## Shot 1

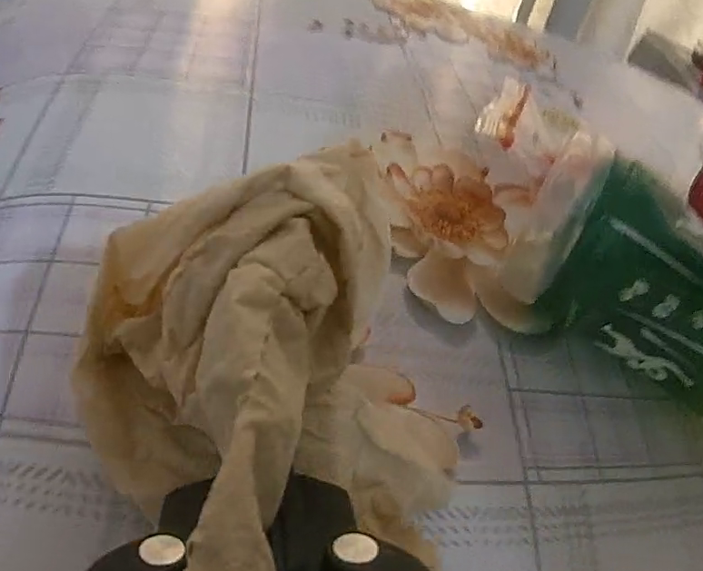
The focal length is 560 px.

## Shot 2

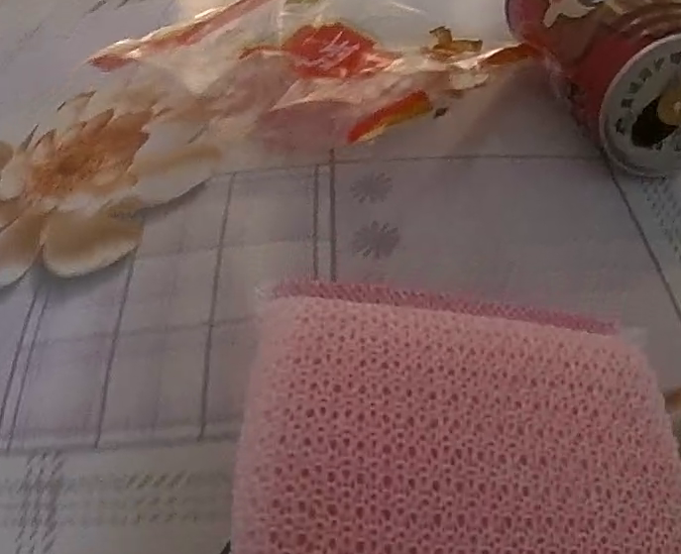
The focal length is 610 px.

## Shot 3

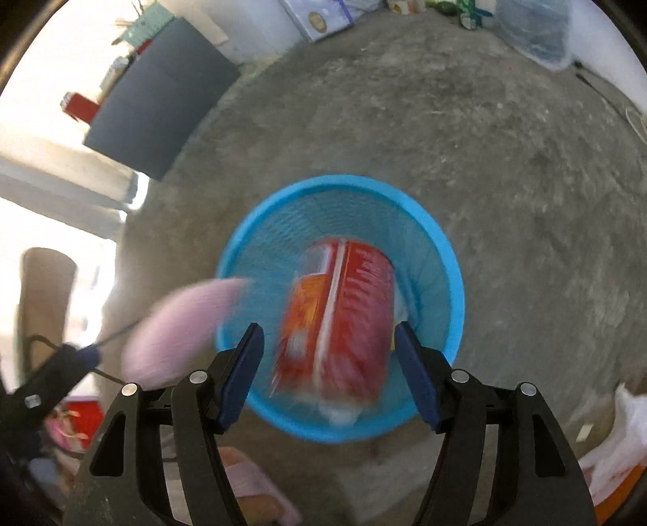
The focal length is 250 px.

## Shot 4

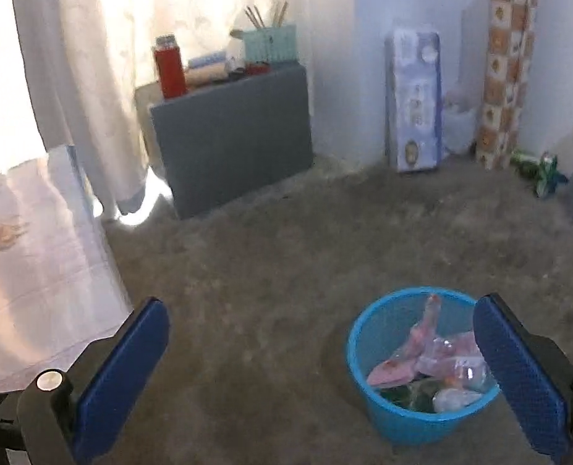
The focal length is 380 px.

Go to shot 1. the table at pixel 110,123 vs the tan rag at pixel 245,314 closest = the tan rag
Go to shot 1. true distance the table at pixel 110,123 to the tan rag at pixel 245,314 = 16.8 centimeters
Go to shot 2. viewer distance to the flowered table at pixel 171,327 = 15.9 centimeters
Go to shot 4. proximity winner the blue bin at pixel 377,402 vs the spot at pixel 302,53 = the blue bin at pixel 377,402
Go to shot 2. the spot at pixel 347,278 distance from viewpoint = 16.5 centimeters
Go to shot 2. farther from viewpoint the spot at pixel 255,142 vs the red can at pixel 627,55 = the spot at pixel 255,142
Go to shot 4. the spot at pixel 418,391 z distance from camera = 47.4 centimeters
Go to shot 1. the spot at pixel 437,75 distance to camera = 33.2 centimeters
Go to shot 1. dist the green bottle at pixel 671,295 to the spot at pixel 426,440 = 9.3 centimeters
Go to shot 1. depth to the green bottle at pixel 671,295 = 16.0 centimeters
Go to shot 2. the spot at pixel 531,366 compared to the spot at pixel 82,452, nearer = the spot at pixel 531,366
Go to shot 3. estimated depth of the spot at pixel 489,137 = 33.9 centimeters
